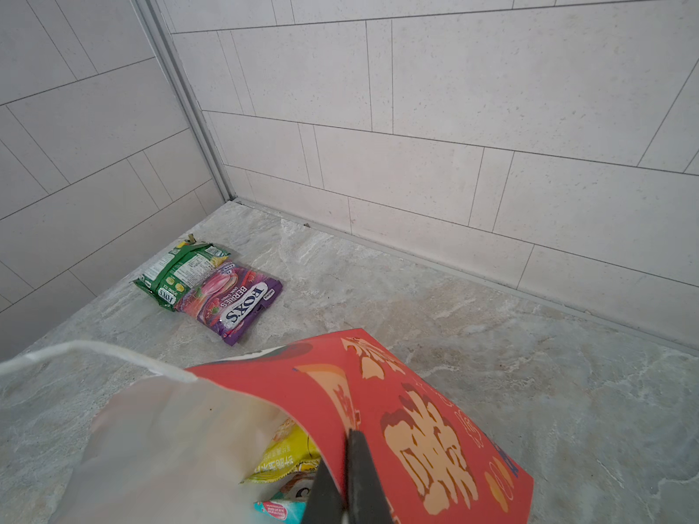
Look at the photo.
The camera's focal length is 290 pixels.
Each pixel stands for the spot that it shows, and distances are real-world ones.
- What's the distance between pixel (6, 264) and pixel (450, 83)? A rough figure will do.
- 31 in.
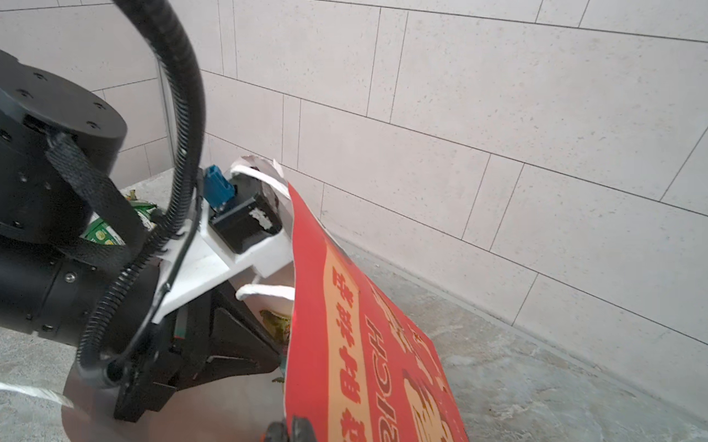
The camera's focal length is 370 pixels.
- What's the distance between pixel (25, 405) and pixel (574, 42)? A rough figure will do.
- 26 in.
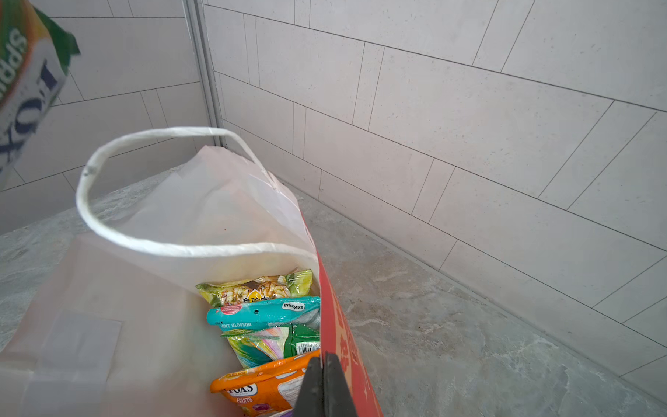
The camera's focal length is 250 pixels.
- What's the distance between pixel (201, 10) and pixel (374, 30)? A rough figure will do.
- 19 in.
